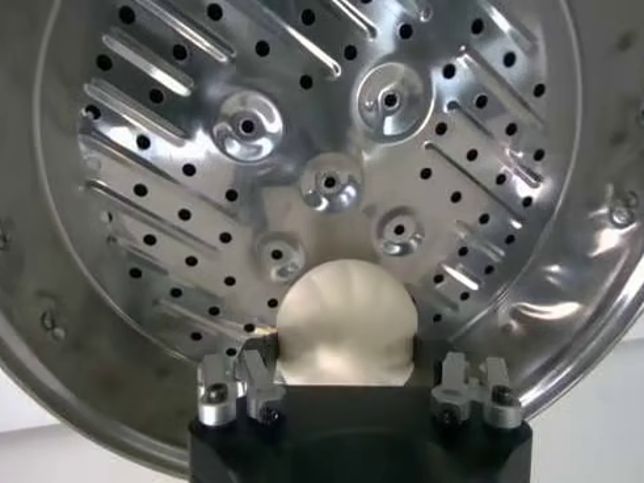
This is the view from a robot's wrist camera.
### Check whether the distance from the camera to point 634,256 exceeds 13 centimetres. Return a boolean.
True

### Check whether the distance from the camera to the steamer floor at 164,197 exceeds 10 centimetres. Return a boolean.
True

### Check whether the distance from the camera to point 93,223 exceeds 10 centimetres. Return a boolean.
True

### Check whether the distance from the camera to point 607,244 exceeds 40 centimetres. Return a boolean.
False

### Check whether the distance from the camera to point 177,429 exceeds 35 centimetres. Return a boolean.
False

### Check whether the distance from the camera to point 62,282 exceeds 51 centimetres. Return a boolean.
False

